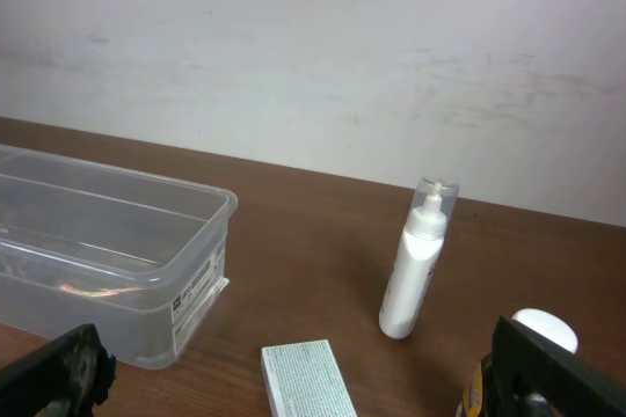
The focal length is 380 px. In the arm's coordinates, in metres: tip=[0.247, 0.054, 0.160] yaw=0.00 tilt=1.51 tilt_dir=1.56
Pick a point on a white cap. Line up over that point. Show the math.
White cap: at (545, 323)
Going straight down, the gripper lands: below the picture
Error right in the picture: about 0.142 m
Error up in the picture: about 0.077 m
Picture right, in the arm's axes = (cos(yaw), sin(yaw)) = (cos(0.00), sin(0.00)) = (1.000, 0.000)
Picture up, in the arm's axes = (-sin(yaw), cos(yaw)) = (0.000, 1.000)
Move = error right * picture right + error up * picture up = 0.142 * (1.000, 0.000) + 0.077 * (0.000, 1.000) = (0.142, 0.077) m
New position = tip + move = (0.247, 0.054) + (0.142, 0.077) = (0.389, 0.131) m
Length of the move = sqrt(0.142^2 + 0.077^2) = 0.162 m
Lined up before moving (within 0.02 m)? 0.162 >= 0.02, so no
